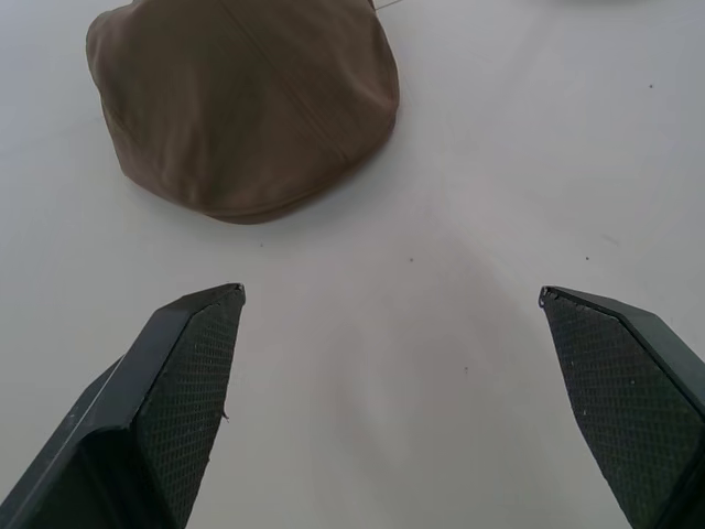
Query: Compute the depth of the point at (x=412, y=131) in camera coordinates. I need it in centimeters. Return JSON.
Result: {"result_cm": 26.4}
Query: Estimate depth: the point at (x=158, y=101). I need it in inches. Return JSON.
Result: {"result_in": 10.4}
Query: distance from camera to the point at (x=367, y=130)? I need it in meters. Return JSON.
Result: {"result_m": 0.258}
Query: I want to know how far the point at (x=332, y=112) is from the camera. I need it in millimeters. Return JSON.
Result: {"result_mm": 253}
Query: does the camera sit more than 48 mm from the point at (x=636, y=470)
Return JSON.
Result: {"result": true}
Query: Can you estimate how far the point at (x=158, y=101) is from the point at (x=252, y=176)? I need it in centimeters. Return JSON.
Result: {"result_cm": 7.9}
